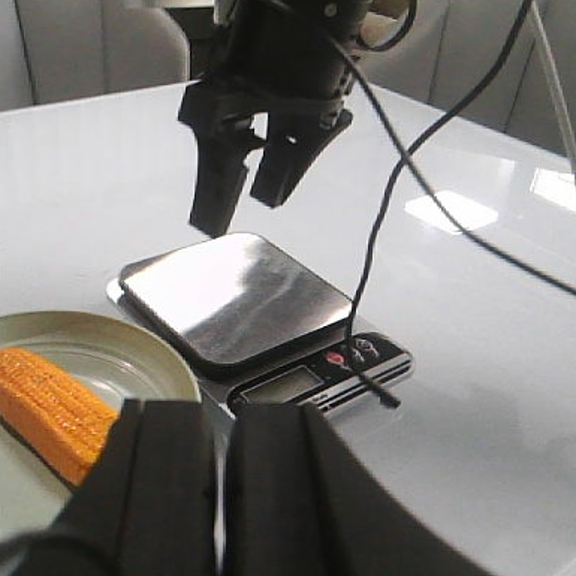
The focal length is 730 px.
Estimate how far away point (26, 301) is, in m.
0.582
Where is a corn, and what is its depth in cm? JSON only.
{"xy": [65, 422], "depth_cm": 40.7}
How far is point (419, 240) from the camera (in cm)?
70.7
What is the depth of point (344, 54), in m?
0.376
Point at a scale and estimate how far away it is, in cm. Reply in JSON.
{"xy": [258, 325], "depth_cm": 50.8}
